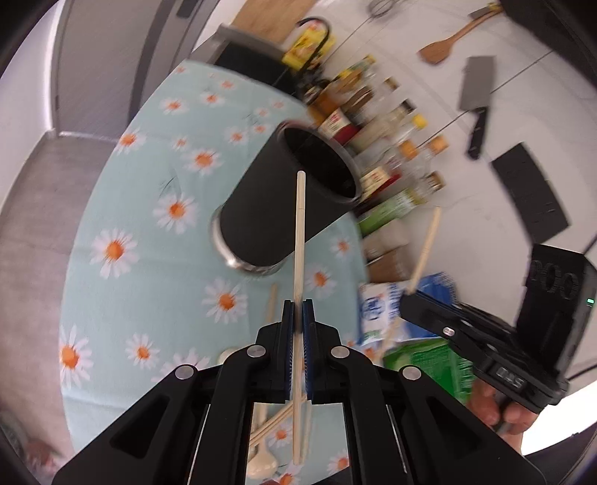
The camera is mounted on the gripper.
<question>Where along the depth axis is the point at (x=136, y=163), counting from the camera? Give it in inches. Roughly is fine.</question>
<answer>10 in</answer>
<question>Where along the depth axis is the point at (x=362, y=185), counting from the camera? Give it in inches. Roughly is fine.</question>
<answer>9 in</answer>
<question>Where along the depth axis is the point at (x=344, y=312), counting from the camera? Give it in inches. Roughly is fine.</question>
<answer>14 in</answer>
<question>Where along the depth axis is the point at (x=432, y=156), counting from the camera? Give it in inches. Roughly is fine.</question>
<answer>15 in</answer>
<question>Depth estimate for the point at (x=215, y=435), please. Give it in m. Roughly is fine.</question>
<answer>0.04 m</answer>
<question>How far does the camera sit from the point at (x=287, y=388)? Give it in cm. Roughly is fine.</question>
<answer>6 cm</answer>
